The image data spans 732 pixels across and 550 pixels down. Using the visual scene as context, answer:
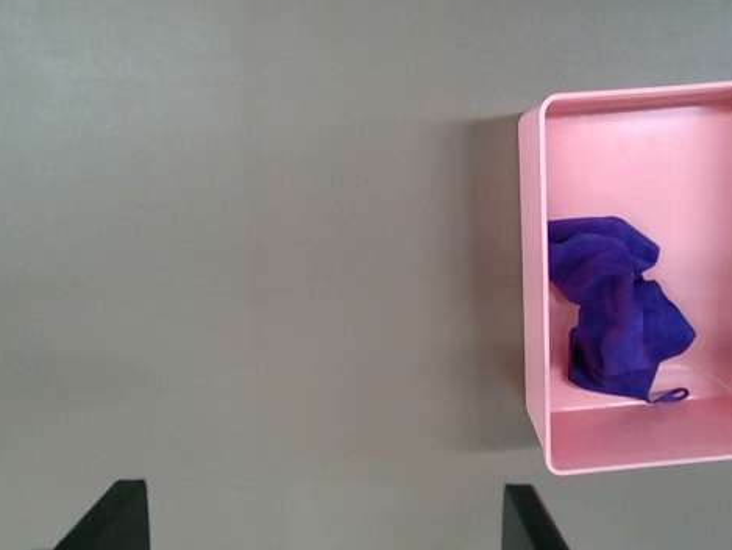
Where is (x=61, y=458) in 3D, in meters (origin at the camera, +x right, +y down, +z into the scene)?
(-0.314, 0.190, 0.622)

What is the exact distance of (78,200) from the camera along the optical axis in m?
0.56

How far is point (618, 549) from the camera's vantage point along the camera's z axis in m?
0.66

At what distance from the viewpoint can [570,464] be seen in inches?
20.82

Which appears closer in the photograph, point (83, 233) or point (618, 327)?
point (618, 327)

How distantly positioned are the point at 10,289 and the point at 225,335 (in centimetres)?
21.0

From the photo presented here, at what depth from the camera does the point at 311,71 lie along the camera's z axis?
0.54 m

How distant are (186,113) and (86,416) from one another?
32.0 cm

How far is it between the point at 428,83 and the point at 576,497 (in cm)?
45.5

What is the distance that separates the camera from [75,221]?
1.859 ft

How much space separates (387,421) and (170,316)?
24.0 centimetres

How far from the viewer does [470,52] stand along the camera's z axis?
540mm

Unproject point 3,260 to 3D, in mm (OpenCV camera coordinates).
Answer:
(-345, -14, 575)

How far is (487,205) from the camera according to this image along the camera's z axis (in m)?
0.57

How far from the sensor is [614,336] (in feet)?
1.77

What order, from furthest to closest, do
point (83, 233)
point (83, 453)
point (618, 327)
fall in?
point (83, 453), point (83, 233), point (618, 327)

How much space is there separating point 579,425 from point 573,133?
28.1 cm

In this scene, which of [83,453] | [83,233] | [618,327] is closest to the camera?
[618,327]

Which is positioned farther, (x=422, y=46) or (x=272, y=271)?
(x=272, y=271)

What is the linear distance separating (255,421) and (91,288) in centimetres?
20.6

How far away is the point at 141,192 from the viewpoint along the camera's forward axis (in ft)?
1.84

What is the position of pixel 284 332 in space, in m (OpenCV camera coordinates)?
(-0.079, 0.056, 0.594)

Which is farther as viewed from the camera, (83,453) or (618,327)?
(83,453)
